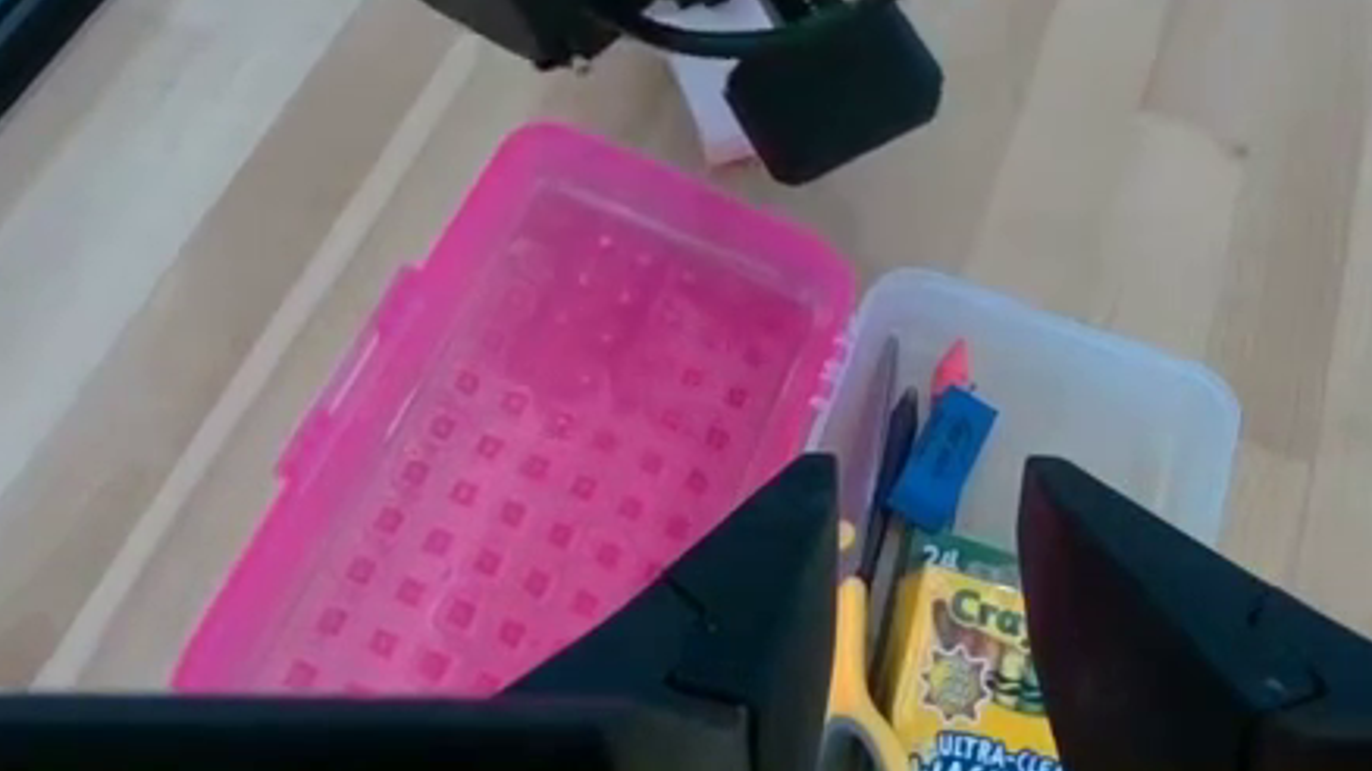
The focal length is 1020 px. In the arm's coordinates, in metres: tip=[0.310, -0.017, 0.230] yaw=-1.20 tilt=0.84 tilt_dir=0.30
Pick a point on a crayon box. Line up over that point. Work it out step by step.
Crayon box: pixel (988, 731)
Where the gripper would land: (816, 742)
Gap right in the picture ≈ 0.047 m
Gap up in the picture ≈ -0.001 m
Picture right, in the arm's axes = (cos(yaw), sin(yaw)) = (cos(-1.20), sin(-1.20)) = (0.362, -0.932)
Picture up, in the arm's axes = (-sin(yaw), cos(yaw)) = (0.932, 0.362)
Move = gap right × picture right + gap up × picture up = 0.047 × (0.362, -0.932) + (-0.001) × (0.932, 0.362) = (0.016, -0.044) m
New position = tip + move = (0.310, -0.017) + (0.016, -0.044) = (0.326, -0.061) m
Distance to move = √(0.016² + (-0.044)²) = 0.047 m
Lined up already (within 0.02 m)? 0.047 ≥ 0.02, so no
